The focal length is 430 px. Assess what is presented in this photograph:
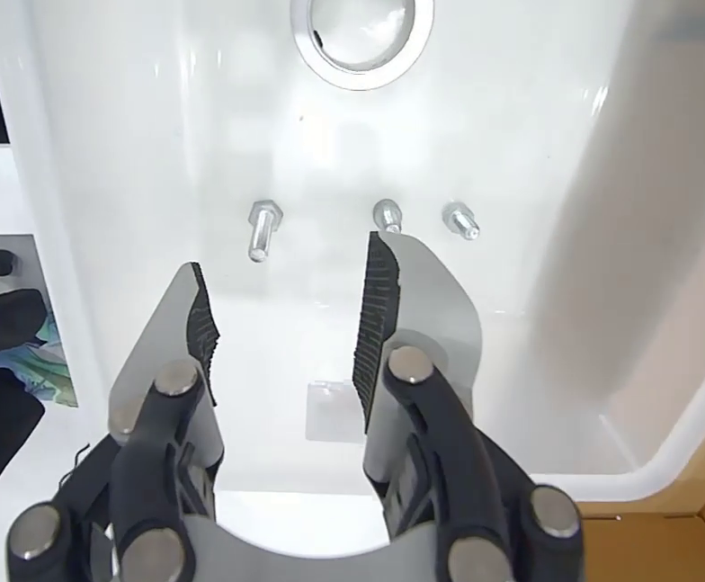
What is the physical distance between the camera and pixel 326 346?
0.24 metres

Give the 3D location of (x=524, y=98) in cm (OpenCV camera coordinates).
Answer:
(6.9, -7.8, 17.4)

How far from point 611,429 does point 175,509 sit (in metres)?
0.17

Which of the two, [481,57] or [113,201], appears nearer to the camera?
[113,201]

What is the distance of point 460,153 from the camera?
0.609 feet

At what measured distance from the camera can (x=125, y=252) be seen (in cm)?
13.6

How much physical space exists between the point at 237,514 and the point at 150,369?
0.28 m

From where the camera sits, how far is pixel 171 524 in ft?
0.20

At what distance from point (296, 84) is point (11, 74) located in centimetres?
10.8

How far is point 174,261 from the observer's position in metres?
0.21

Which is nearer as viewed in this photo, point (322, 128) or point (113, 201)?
point (113, 201)

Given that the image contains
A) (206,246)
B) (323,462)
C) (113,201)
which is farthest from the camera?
(206,246)

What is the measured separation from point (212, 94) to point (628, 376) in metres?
0.20

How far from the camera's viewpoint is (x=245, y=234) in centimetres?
20.2

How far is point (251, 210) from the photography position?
195 millimetres

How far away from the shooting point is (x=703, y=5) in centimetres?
13.7

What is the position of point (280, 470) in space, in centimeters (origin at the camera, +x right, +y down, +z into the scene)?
(-2.6, 6.1, 14.7)
